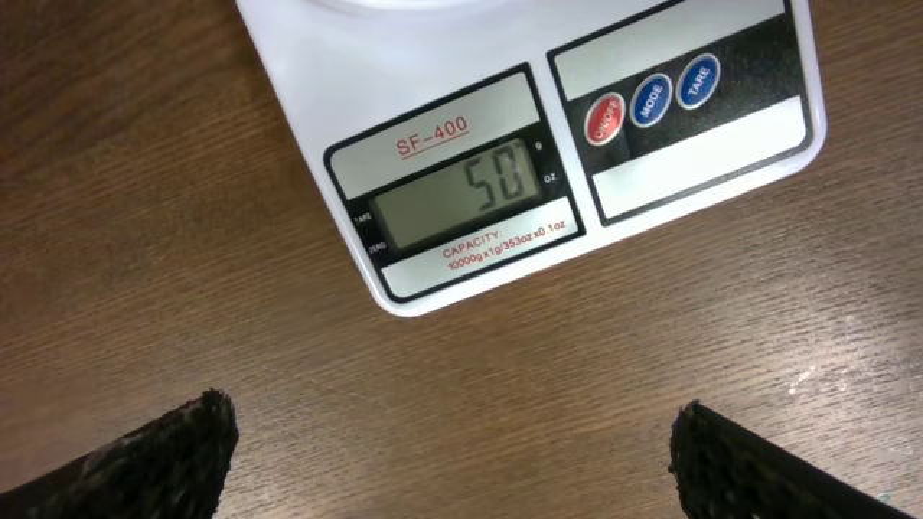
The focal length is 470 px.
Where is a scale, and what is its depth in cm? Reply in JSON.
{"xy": [431, 58], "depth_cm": 13.8}
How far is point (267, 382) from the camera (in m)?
0.184
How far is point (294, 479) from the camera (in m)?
0.191
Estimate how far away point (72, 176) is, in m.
0.173
